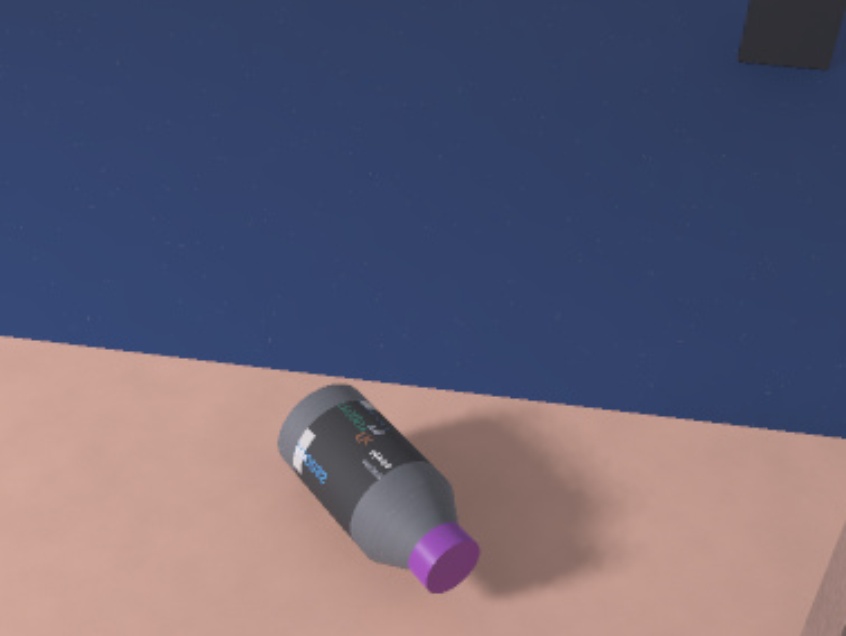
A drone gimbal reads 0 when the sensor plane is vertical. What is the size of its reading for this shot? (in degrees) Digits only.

38

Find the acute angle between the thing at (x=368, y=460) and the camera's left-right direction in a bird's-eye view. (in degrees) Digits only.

54

